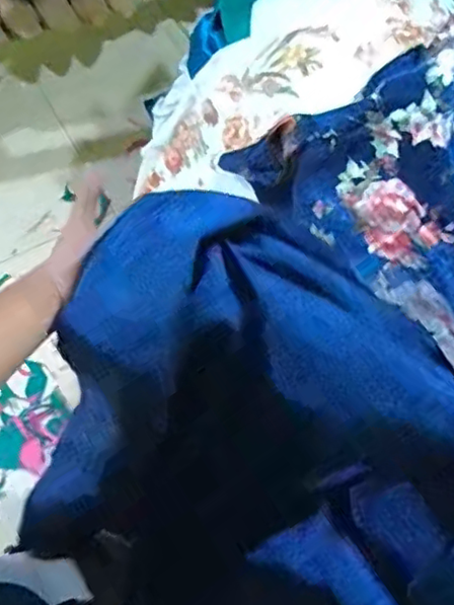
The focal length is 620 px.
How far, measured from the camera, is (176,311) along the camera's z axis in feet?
1.566

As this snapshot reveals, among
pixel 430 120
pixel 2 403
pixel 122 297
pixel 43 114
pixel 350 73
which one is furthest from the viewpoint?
pixel 43 114

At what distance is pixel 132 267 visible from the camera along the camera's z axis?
47.7cm

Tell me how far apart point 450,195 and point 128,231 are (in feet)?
1.113

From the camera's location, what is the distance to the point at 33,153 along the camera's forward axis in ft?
5.067

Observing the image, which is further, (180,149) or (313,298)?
(180,149)

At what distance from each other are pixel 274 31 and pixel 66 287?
0.593m

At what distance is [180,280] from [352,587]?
0.320 metres

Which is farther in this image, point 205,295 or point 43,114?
point 43,114

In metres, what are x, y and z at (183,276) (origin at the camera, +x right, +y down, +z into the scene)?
(-0.033, -0.020, 0.473)

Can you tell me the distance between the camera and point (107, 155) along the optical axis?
5.080ft

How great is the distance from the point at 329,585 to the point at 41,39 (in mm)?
1444

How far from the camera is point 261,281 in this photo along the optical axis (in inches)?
19.18

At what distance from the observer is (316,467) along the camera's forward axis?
0.627 m

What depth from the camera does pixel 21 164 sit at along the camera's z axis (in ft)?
5.035

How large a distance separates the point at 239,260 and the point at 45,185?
3.866ft

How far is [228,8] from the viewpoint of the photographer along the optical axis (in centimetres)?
92.4

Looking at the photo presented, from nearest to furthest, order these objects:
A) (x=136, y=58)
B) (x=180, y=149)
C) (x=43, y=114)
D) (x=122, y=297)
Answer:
(x=122, y=297) < (x=180, y=149) < (x=43, y=114) < (x=136, y=58)

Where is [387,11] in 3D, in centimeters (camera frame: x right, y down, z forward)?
(23.2, -42.3, 90.4)

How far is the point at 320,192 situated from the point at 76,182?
0.987 m

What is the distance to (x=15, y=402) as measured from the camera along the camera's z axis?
1.272 m

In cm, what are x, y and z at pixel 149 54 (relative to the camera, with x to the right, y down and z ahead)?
(-22.8, -72.8, 178.4)

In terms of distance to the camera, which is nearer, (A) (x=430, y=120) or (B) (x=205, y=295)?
(B) (x=205, y=295)
